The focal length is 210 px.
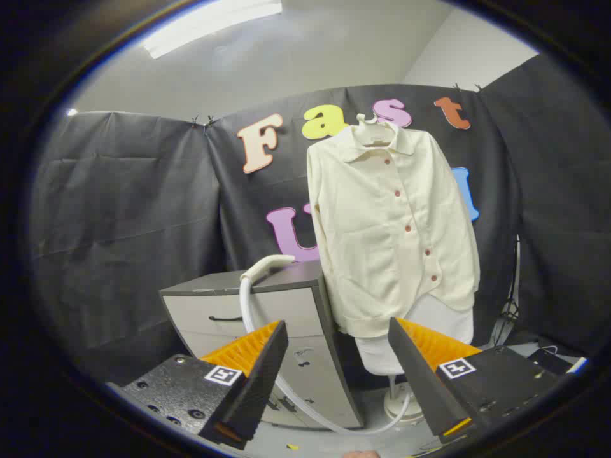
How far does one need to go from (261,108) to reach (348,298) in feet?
3.875

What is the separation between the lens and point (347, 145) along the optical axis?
0.508 metres

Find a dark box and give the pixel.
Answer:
[547,359]

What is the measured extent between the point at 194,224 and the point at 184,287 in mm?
380

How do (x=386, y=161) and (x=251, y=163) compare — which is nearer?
(x=386, y=161)

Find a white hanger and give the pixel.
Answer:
(372, 130)

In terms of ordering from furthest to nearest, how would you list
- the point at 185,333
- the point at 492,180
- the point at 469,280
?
the point at 492,180, the point at 185,333, the point at 469,280

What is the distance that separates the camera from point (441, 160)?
18.34 inches

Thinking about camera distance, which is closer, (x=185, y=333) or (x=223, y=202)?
(x=185, y=333)

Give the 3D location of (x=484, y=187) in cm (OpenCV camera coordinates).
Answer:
(88.1, -26.1, 74.6)

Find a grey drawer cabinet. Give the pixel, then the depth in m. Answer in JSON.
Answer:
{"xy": [270, 305], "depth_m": 0.460}

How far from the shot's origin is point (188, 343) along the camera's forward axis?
0.540m

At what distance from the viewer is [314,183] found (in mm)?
528

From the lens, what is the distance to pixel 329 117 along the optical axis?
914 mm

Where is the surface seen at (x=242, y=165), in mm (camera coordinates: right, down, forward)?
(-339, -379, 1011)

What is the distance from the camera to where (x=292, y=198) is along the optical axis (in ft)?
3.158

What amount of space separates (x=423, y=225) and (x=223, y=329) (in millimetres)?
630

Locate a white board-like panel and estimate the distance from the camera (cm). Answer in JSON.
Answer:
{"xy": [436, 324], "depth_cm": 41.7}

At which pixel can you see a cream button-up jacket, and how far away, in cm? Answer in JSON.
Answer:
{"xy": [391, 229], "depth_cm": 46.9}

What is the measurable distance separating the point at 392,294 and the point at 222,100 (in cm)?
156.5

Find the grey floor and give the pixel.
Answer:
(334, 442)

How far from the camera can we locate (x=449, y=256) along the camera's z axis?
16.77 inches

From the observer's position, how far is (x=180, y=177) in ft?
2.796
